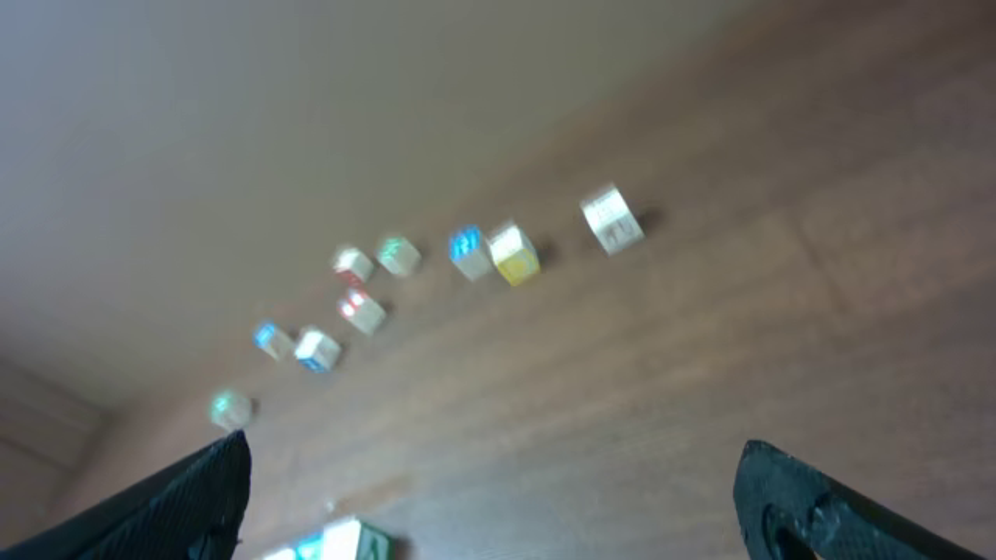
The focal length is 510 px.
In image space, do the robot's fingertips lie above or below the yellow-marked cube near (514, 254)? Below.
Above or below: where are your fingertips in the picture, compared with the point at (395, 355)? Below.
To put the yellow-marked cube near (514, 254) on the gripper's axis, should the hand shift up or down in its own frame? Down.
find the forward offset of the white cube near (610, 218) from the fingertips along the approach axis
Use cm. About 28.4 centimetres.
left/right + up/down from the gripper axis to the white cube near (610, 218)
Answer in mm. 84 millimetres right, then 43 millimetres down.
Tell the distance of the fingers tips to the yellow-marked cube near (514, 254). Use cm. About 32.9 centimetres.
